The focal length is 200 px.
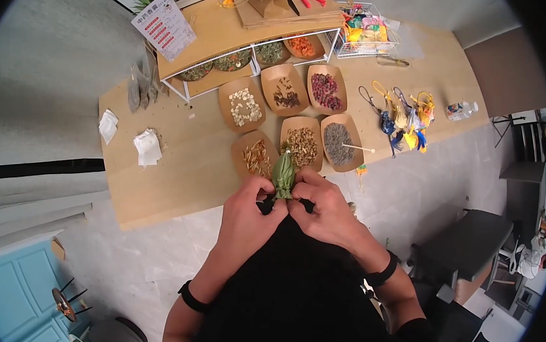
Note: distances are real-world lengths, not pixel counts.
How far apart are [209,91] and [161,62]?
19.0 centimetres

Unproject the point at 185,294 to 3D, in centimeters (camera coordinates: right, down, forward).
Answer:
(-13.7, 19.5, 25.0)

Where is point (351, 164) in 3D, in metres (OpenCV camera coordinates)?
(0.245, -0.021, 0.594)

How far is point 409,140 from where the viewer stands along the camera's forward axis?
24.27 inches

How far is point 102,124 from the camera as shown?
0.576 metres

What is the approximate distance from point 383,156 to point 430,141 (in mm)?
275

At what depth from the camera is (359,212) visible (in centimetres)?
148.1

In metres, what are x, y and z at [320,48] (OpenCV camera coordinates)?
(0.164, -0.408, 0.565)

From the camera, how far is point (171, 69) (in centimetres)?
40.7

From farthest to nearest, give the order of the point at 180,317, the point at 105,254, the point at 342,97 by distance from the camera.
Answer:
the point at 105,254
the point at 342,97
the point at 180,317

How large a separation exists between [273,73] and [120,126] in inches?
23.70

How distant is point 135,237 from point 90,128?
1.168m

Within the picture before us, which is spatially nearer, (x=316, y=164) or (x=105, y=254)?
(x=316, y=164)

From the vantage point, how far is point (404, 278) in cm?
25.7

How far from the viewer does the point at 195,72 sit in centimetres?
54.1

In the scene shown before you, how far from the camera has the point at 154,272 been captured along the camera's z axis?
1331 mm

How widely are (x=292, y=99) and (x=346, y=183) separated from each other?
952 millimetres

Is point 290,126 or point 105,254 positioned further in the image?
point 105,254

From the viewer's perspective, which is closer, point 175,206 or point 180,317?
point 180,317

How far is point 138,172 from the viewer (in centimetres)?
57.9

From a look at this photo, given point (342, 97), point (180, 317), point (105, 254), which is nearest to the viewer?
point (180, 317)

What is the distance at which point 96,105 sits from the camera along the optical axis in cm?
58.7

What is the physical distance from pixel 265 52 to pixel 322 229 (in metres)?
0.585
